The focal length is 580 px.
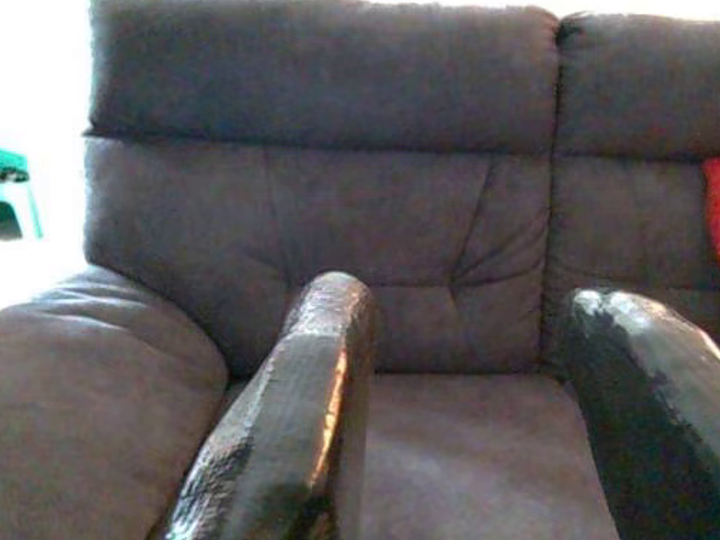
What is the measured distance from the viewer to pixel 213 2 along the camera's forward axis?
0.752 metres

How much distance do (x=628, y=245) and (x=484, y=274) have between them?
21.1 cm

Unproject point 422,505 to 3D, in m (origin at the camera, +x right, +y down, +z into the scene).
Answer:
(0.058, 0.216, 0.522)

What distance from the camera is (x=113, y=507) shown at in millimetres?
467

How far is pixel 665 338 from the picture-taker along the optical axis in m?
0.071

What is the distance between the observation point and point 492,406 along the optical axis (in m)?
0.698

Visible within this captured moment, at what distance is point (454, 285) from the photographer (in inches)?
31.21

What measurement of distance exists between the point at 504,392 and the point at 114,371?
0.465 meters

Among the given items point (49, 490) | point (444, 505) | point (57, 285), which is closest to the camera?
point (49, 490)

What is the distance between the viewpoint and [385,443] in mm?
606

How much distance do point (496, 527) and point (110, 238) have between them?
0.590 m

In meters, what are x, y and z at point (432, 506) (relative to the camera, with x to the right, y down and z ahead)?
(0.067, 0.217, 0.521)

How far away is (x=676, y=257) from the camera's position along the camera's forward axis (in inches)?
31.17

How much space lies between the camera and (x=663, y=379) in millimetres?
65

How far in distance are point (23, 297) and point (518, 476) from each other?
23.71 inches

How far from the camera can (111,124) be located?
30.77 inches

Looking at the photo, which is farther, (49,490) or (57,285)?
(57,285)

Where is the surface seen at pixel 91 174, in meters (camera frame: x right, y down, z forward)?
(-0.354, -0.127, 0.782)

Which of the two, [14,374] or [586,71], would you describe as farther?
[586,71]

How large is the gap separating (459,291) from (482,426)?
210 mm

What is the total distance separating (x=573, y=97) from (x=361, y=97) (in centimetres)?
30.1

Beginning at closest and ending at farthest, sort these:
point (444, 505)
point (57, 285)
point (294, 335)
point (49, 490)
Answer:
point (294, 335), point (49, 490), point (444, 505), point (57, 285)

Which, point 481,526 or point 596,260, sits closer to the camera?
point 481,526
